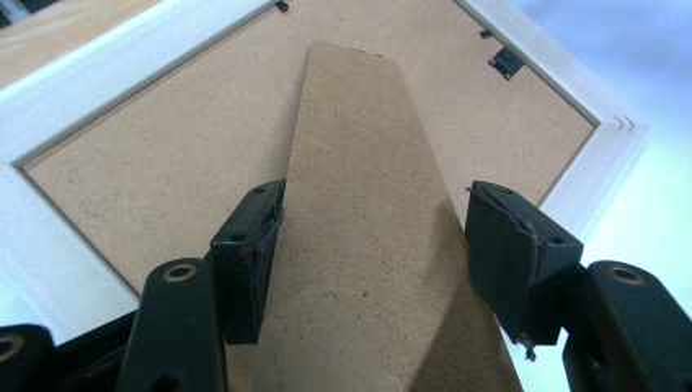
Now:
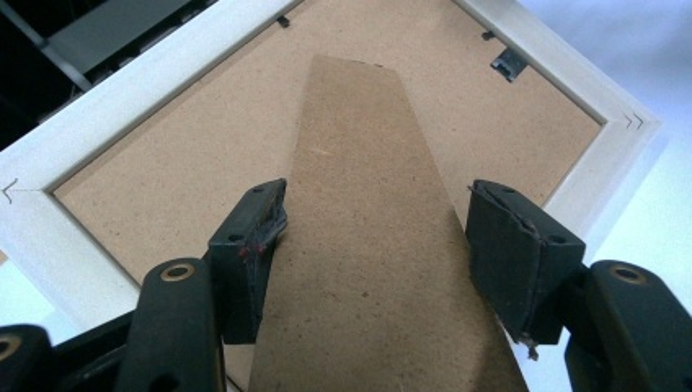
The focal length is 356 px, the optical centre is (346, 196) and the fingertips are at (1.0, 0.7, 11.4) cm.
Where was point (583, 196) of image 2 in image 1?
[579, 194]
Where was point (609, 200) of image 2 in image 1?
[602, 199]
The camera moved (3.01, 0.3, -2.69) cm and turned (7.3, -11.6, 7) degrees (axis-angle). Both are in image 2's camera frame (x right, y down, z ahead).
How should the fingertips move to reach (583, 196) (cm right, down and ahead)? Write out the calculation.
Match in image 1: (579, 194)
Lens distortion: small
Corrected for the turn = (579, 194) rotated by (-7.3, 11.6, -7) degrees = (701, 205)
Parallax in x = 701 - 583 = 118 px
Pixels from centre = 701 - 346 = 355 px
Depth = (focal length * move right - pixels from centre * move ahead) / parallax = (356 * 3.01 - 355 * (-2.69)) / 118 = (1071.56 - (-954.95)) / 118 = 2026.51 / 118 = 17.2 cm
Right of the camera = (x - centre x) * depth / focal length = (583 - 346) * 17.2 / 356 = 11.5 cm
Down from the camera = (y - centre y) * depth / focal length = (196 - 196) * 17.2 / 356 = 0.0 cm
Offset = (right, down, depth) - fingertips = (11.5, 0.0, 17.2) - (1.0, 0.7, 11.4) = (10.5, -0.7, 5.8) cm
Between the fingers? no
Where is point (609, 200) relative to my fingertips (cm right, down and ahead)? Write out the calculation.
Match in image 1: (602, 199)
Lens distortion: small
Corrected for the turn = (602, 199) rotated by (-7.3, 11.6, -7) degrees = (734, 207)
Parallax in x = 734 - 609 = 125 px
Pixels from centre = 734 - 346 = 388 px
Depth = (focal length * move right - pixels from centre * move ahead) / parallax = (356 * 3.01 - 388 * (-2.69)) / 125 = (1071.56 - (-1043.72)) / 125 = 2115.28 / 125 = 16.9 cm
Right of the camera ~ 12.7 cm
Down from the camera ~ 0.2 cm
Offset = (right, down, depth) - fingertips = (12.7, 0.2, 16.9) - (1.0, 0.7, 11.4) = (11.7, -0.5, 5.5) cm
Between the fingers? no
